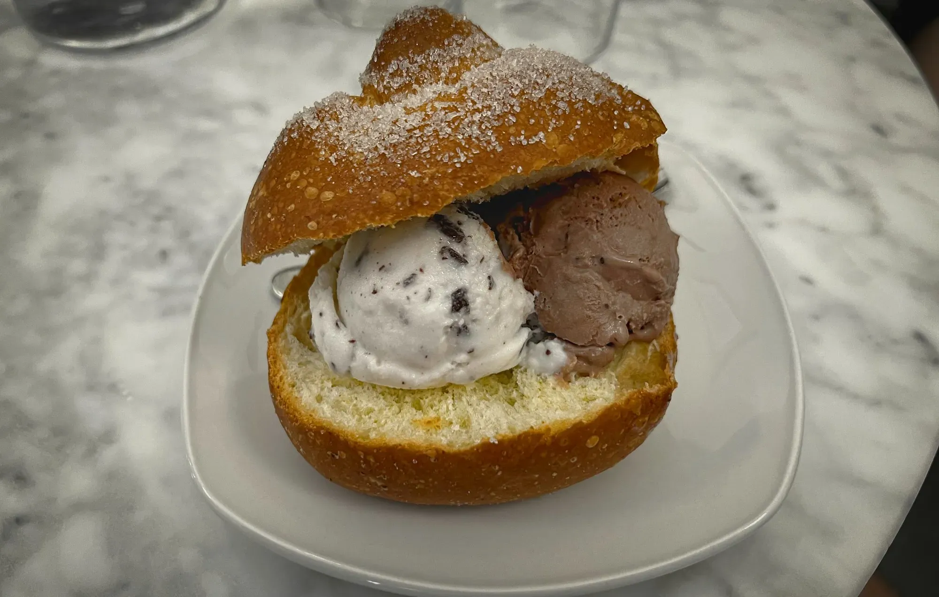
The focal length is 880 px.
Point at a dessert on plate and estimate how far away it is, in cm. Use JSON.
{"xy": [466, 271], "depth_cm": 22.7}
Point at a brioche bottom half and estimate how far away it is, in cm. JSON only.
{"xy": [459, 419], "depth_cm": 22.8}
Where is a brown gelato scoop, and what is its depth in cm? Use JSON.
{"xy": [593, 260], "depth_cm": 23.6}
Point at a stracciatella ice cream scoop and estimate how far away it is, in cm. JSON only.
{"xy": [422, 306], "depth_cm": 22.3}
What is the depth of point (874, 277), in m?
0.32
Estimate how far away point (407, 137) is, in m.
0.22
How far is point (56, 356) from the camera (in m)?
0.30
